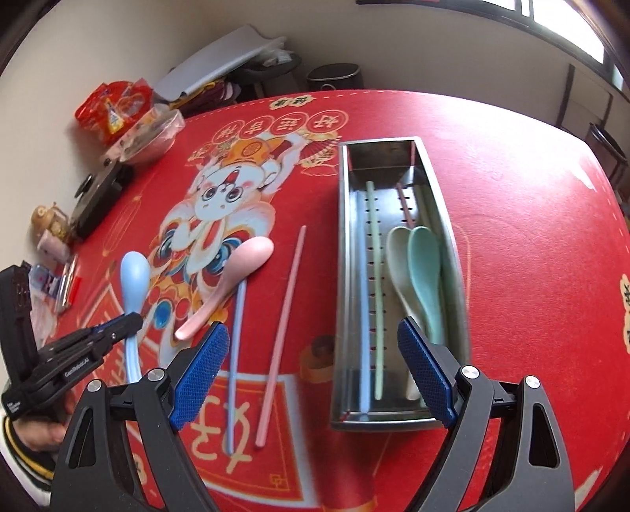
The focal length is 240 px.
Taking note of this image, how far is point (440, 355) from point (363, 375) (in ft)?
0.350

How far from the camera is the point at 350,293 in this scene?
17.9 cm

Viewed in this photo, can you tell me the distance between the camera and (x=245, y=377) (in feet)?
0.658

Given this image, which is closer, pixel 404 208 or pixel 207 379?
pixel 207 379

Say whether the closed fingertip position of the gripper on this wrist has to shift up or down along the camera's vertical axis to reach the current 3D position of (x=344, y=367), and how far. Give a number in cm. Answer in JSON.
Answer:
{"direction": "down", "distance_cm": 3.4}

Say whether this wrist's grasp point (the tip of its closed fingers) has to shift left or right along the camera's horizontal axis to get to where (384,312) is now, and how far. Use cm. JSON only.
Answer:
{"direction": "right", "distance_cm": 6.2}

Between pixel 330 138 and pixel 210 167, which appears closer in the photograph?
pixel 330 138

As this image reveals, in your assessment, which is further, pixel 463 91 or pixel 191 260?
pixel 463 91

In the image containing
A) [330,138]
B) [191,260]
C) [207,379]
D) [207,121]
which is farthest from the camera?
[207,121]

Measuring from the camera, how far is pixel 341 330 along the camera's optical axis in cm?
16.2

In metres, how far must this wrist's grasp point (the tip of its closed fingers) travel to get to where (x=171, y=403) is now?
0.084

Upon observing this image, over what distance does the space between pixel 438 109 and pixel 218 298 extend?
44.9 centimetres

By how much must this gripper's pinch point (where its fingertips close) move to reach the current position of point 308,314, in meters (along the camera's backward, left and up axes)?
(-0.087, 0.003, -0.011)

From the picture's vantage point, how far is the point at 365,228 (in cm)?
24.1

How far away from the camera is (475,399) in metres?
0.056

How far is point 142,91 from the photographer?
50.9 cm

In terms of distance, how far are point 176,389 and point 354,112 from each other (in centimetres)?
43.8

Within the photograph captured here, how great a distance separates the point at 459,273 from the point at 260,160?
1.029ft

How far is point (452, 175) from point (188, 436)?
42.0cm

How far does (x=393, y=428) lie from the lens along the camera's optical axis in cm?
12.1

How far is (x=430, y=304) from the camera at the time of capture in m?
0.169

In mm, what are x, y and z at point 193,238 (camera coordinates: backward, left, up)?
(-304, 161, 32)

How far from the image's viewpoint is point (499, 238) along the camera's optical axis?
0.198 metres

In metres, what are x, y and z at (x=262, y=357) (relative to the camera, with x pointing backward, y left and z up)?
(-0.206, 0.044, -0.087)

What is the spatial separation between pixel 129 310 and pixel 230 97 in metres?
0.850

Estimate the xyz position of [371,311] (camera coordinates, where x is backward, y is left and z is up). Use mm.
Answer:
(-201, -51, -43)

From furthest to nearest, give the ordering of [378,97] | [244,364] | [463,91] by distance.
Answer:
1. [463,91]
2. [378,97]
3. [244,364]
